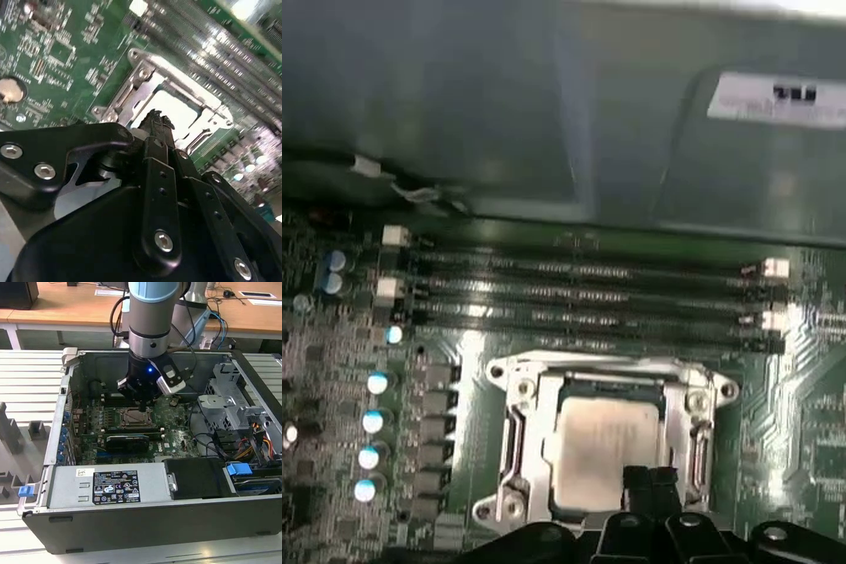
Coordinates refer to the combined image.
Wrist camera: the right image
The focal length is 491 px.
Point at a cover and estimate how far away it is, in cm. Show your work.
Pixel: (521, 402)
Edge pixels: (502, 441), (712, 454)
Apparent size = √((712 − 502)² + (454 − 441)²) = 210 px
Actual size ≈ 8.3 cm
Distance = focal length × actual size ÷ apparent size = 491 × 8.3 ÷ 210 = 19.4 cm
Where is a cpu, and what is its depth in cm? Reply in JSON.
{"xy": [602, 438], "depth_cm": 18.9}
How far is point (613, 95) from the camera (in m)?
0.100
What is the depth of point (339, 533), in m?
0.189
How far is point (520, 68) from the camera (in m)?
0.093
